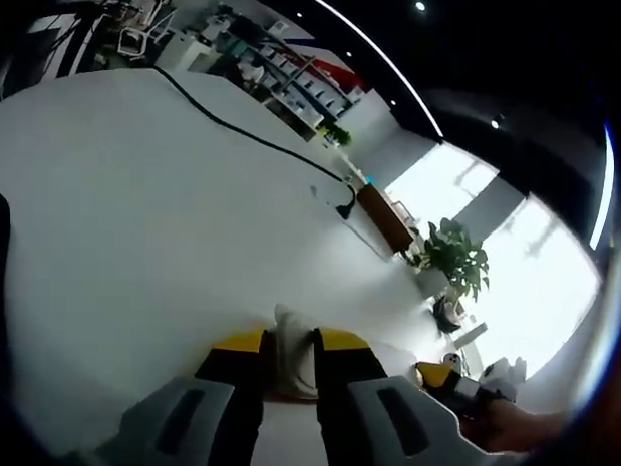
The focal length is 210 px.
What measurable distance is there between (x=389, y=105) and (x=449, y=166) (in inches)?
99.91

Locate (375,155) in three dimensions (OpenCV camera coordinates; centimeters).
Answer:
(181.8, -212.3, 541.3)

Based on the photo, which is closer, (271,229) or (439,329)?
(271,229)

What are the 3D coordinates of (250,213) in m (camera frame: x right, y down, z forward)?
(-0.062, -0.020, 0.214)

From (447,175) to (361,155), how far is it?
2.60 metres

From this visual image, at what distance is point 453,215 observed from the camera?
2.79 metres

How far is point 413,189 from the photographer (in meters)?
3.79

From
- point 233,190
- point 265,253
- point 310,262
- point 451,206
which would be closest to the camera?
point 265,253

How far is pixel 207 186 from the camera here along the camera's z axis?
0.604 feet

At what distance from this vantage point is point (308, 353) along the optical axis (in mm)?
105

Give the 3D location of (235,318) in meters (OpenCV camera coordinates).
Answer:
(-0.048, 0.055, 0.124)

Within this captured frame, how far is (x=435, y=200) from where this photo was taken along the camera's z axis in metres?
3.25

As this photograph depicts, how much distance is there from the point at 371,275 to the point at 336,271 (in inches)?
5.47

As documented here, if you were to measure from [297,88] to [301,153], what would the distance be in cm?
484.4

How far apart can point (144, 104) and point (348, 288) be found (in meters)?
0.37

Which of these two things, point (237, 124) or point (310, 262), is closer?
point (310, 262)

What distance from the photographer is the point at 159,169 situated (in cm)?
14.4

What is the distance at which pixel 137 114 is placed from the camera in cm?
15.2

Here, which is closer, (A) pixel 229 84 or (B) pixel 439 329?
(A) pixel 229 84

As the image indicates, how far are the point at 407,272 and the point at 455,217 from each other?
256.1 cm

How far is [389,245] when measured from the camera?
0.82 meters

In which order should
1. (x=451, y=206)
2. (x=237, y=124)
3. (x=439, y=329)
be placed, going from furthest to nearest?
1. (x=451, y=206)
2. (x=439, y=329)
3. (x=237, y=124)

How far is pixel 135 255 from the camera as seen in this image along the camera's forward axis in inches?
3.63
